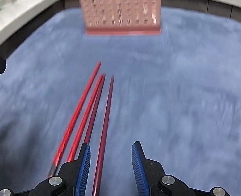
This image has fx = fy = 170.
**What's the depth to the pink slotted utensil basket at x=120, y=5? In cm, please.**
Looks like 33.8 cm.

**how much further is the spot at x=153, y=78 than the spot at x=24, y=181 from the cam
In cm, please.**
The spot at x=153, y=78 is farther by 10.4 cm.

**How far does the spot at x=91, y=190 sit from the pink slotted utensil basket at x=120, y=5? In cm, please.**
Best guess: 34.9 cm.

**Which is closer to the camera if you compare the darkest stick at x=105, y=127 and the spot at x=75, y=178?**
Pretty sure it's the spot at x=75, y=178.

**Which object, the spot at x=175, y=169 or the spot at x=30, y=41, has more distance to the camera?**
I think the spot at x=30, y=41.

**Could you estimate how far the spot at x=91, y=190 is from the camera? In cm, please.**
17.4 cm from the camera.

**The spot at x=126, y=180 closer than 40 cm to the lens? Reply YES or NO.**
YES

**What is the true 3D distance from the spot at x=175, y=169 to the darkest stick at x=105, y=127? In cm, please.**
I get 10.5 cm.

